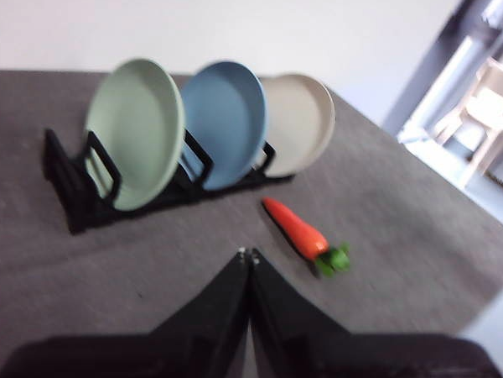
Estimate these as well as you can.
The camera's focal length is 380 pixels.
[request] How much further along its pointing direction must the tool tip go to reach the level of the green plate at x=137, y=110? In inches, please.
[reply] about 16.1 in
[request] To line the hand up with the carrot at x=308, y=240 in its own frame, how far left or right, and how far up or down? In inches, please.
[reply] 3.5 in to the right, 8.1 in down
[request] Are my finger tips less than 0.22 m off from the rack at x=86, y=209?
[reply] no
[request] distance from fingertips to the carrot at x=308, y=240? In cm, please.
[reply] about 44.7 cm
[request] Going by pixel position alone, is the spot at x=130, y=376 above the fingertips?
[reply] no
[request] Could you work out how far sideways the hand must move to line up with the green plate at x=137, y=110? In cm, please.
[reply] 15.3 cm to the left
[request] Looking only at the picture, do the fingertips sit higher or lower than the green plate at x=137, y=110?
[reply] lower
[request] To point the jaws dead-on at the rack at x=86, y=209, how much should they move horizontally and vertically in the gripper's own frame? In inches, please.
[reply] 7.9 in to the left, 4.9 in down
